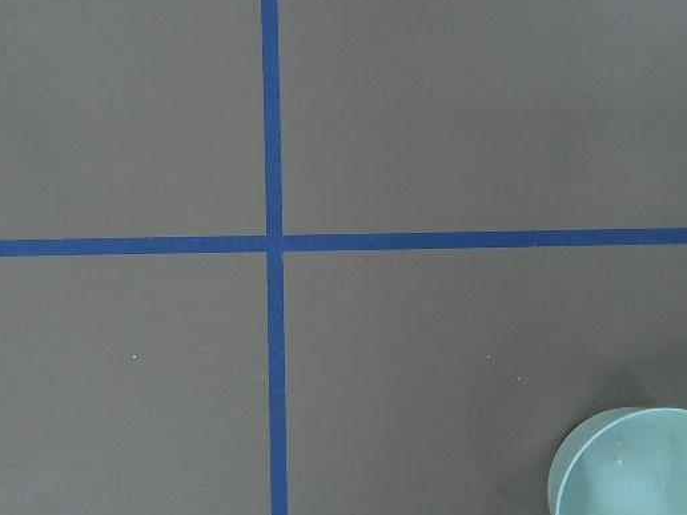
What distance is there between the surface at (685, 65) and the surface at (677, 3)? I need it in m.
Best guess: 0.039 metres.

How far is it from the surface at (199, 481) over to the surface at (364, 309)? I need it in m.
0.147 metres

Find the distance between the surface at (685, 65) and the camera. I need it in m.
0.386 metres.

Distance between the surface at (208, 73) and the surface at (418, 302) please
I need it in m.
I get 0.192 metres.

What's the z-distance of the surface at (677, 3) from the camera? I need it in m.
Looks like 0.385 metres.

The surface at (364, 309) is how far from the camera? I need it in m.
It's 0.384 metres away.

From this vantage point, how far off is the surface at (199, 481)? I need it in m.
Roughly 0.383 metres.

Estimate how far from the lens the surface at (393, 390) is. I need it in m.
Roughly 0.385 metres from the viewpoint.

